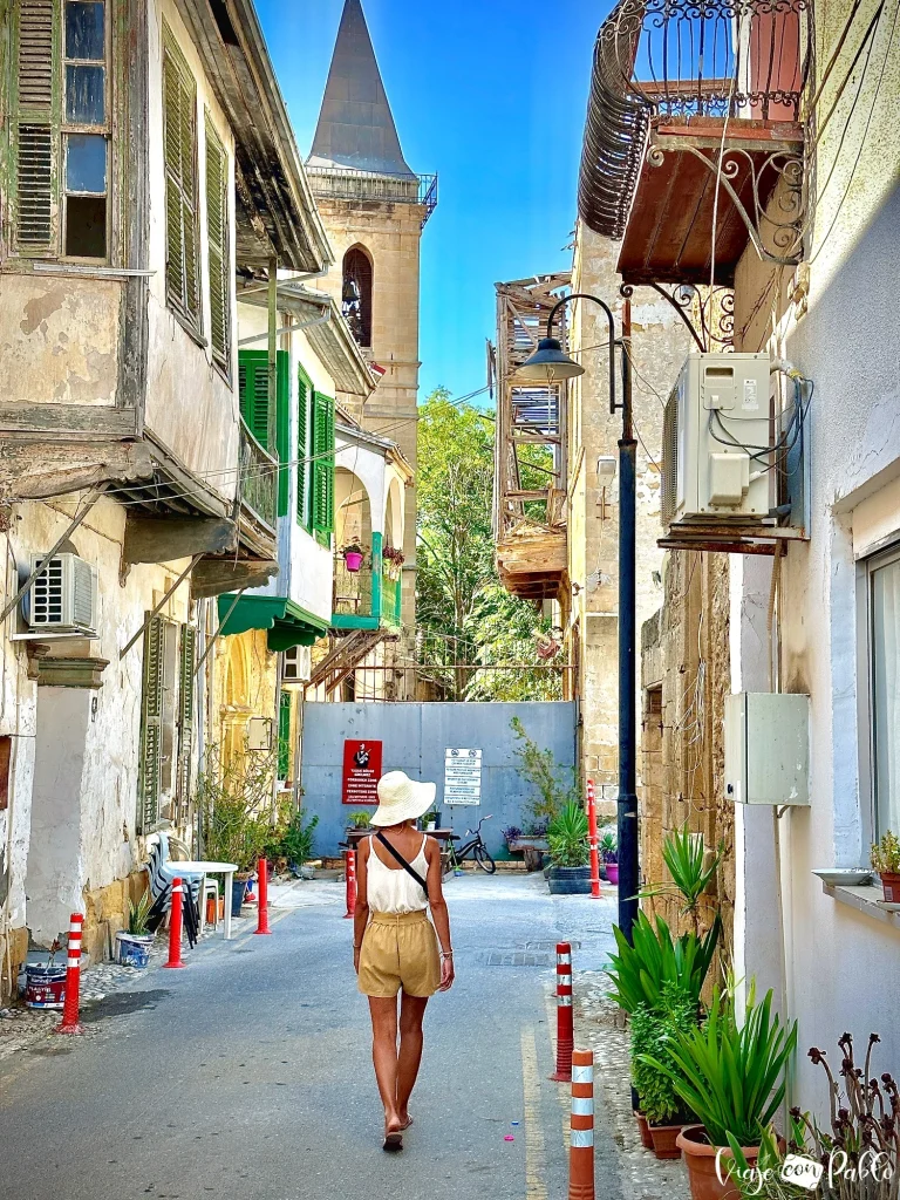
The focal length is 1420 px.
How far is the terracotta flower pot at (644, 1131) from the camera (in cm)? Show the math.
Endpoints: (639, 1113), (648, 1150)
Real size ≈ 20.2 cm
Size in pixels = √((648 - 639)² + (1150 - 1113)²) = 38 px
Distance from the camera = focal length · real size / size in pixels = 1420 · 20.2 / 38 = 754.8 cm
